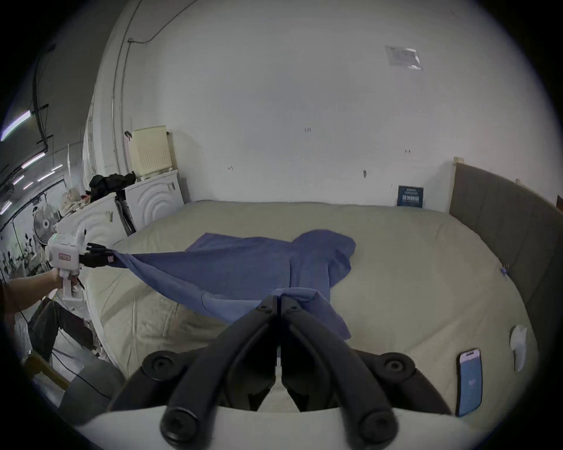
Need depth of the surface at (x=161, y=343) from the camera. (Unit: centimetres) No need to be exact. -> About 25 centimetres.
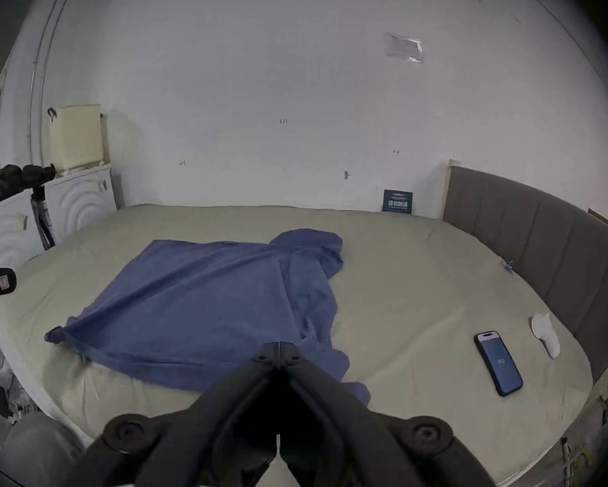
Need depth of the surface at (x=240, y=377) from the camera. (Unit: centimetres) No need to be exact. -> About 7 centimetres.
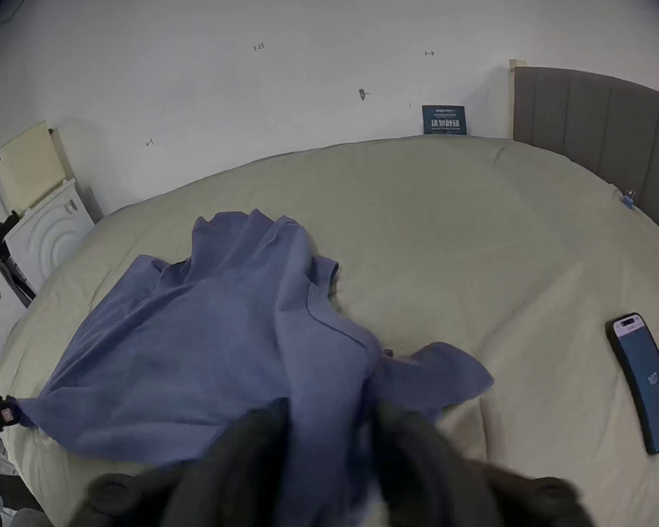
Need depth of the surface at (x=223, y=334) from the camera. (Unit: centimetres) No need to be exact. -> About 21 centimetres.
